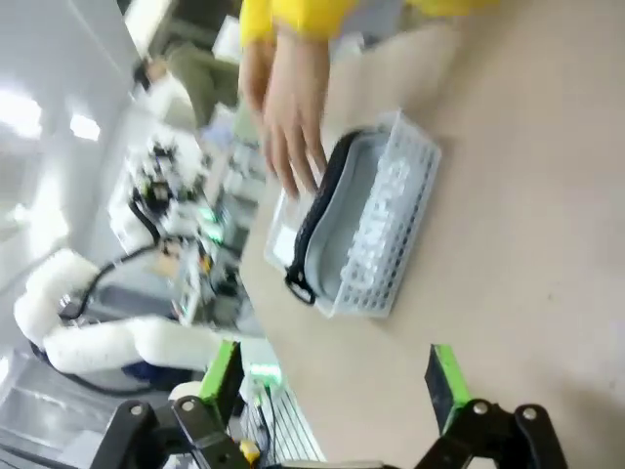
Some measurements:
At what distance from the camera does the point at <104, 67> appear (inches)? No need to be exact. Leave out the unit. 128
For this photo, is the point at <576, 353> or the point at <510, 426> closer to the camera? point at <510, 426>
The point at <439, 154> is how far from the camera (inches)? No need to be exact. Leave out the unit. 14
What depth does the camera see the point at <465, 438> at (inches)? No need to be exact. Leave out the unit. 3
Could you estimate how far the point at <155, 32> is from the camera (inches)? No need to be exact. Leave out the unit. 171
I'd like the distance from the camera to the point at <163, 437>. In inches, please. No need to be exact. Leave out the unit. 3
